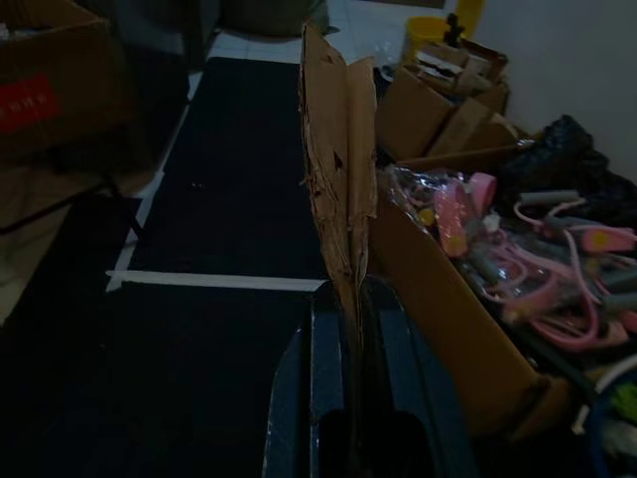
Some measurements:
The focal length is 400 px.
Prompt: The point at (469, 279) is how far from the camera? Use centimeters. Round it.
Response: 70 centimeters.

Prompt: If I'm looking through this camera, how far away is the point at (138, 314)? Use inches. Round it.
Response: 36 inches.

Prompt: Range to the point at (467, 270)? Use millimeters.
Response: 707 millimeters.

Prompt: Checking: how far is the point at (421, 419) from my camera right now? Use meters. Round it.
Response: 0.06 meters.

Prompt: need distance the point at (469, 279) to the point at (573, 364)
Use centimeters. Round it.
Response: 19 centimeters.

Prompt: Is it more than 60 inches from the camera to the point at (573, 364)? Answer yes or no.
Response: No.

